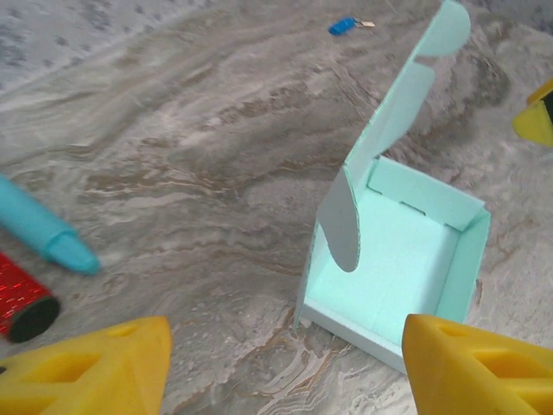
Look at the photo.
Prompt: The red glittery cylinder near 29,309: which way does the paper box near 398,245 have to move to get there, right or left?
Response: Left.

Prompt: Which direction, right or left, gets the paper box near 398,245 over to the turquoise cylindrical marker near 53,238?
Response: Left.

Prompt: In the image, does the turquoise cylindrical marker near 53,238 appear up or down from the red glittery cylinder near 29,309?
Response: Up.

